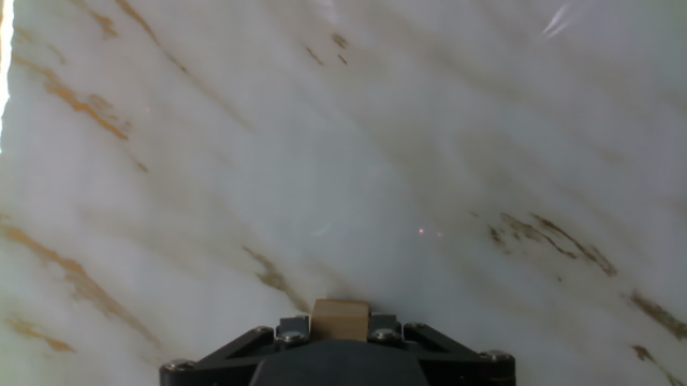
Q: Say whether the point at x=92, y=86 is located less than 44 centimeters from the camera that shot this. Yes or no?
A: Yes.
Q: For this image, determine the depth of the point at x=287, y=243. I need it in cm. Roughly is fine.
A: Approx. 29 centimeters.
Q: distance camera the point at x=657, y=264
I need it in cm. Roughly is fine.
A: Approx. 28 centimeters.
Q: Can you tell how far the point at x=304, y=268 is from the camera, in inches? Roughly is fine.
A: Approx. 11 inches.
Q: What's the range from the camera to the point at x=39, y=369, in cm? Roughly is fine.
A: Approx. 30 centimeters.
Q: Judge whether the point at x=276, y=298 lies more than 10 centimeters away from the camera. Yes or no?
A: Yes.
